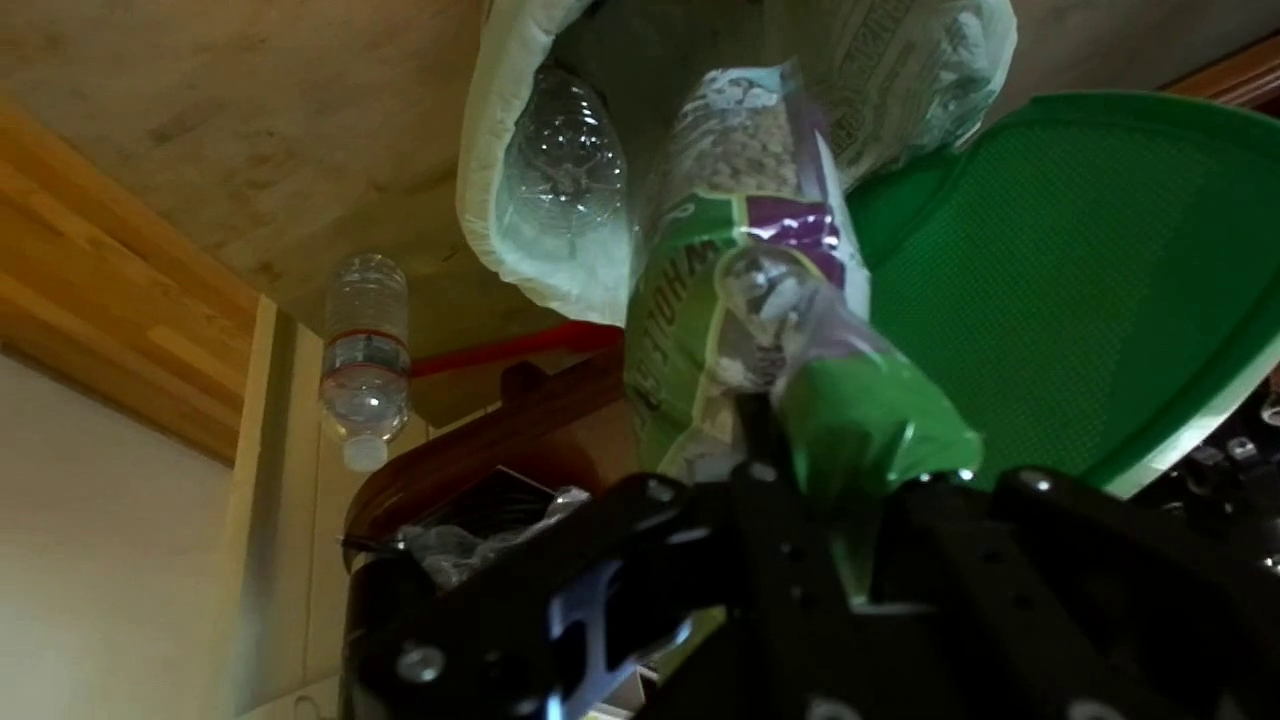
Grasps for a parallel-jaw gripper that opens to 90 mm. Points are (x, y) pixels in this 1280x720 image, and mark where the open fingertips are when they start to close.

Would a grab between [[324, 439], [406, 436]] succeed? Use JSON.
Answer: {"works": true}

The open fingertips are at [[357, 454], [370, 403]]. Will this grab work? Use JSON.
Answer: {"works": true}

